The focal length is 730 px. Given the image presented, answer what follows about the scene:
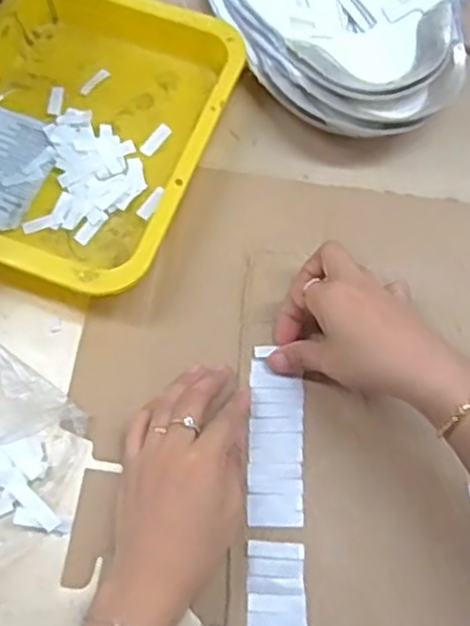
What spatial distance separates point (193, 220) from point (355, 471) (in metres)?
0.217

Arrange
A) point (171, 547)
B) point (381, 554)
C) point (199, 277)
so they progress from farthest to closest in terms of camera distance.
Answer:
point (199, 277)
point (381, 554)
point (171, 547)

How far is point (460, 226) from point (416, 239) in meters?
0.039

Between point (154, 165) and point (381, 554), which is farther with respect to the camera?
point (154, 165)

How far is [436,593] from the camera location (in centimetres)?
45.6

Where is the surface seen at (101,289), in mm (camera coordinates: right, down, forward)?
(-89, -16, 481)

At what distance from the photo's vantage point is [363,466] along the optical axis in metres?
0.479

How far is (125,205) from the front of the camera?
0.547 meters

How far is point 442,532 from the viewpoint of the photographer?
0.469 metres

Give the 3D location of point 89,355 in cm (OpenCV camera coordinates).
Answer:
(-10.3, 3.0, 51.0)

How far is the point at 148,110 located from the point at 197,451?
11.54 inches

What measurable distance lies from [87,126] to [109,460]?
0.264m

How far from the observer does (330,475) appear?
1.564ft

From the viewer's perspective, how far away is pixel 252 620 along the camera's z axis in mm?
441

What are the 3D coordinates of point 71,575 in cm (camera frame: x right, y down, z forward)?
(-10.3, 16.5, 45.1)

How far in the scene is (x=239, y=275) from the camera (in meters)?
0.534

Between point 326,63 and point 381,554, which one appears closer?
point 381,554

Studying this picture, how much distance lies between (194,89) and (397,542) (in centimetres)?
37.9

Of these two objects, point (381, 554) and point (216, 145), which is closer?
point (381, 554)

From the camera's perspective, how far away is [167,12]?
586 mm

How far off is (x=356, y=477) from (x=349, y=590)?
6.9 cm

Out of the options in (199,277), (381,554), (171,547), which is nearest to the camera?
(171,547)

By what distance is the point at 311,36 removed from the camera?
1.928 feet
